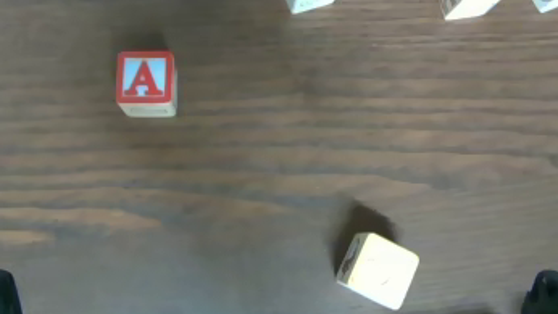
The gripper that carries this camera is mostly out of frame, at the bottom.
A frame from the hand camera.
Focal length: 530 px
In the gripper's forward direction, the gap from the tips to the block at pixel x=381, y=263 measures 5.5 in.
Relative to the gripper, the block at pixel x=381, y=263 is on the right.
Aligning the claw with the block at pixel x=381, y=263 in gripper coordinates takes 2.3 in right and 4.6 in down.
